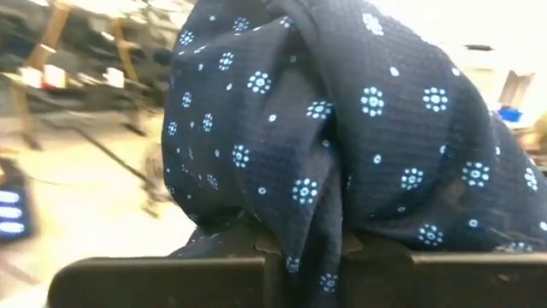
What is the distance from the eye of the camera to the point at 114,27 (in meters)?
3.735

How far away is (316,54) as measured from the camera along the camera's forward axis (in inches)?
3.15

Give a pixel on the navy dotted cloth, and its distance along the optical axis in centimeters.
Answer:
(303, 231), 6.6 centimeters

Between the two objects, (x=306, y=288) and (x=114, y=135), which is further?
(x=114, y=135)

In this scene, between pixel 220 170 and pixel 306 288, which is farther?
pixel 220 170

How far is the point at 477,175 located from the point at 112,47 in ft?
15.051

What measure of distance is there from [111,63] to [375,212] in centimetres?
458.6

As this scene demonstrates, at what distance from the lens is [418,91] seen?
0.078 metres

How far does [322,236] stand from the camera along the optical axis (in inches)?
2.53

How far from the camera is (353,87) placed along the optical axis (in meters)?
0.076

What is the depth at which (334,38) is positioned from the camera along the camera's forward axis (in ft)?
0.259

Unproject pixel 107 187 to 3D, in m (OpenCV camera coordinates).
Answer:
(-1.762, 0.361, 2.961)

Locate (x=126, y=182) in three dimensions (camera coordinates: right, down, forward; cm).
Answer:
(-164.4, 32.4, 314.4)

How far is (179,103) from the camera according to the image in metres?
0.103

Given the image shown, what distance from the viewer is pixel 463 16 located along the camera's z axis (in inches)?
110.74

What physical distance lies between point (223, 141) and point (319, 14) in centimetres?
4.8

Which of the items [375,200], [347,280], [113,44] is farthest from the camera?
[113,44]

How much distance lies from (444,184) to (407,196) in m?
0.013
